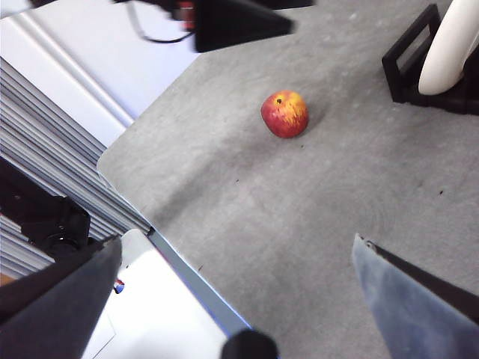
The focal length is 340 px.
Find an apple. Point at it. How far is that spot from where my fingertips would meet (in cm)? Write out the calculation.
Where the fingertips would meet: pixel (245, 243), depth: about 13.4 cm
Apple: pixel (283, 110), depth: about 52.0 cm
Ahead = object depth - fingertip depth = 52.0 - 13.4 = 38.6 cm
Right of the fingertips: about 5.8 cm
Down from the fingertips: about -13.1 cm
Total distance = sqrt(ahead^2 + right^2 + down^2) = sqrt(38.6^2 + 5.8^2 + (-13.1)^2) = 41.2 cm
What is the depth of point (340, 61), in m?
0.62
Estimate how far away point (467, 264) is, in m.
0.33
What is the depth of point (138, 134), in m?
0.86
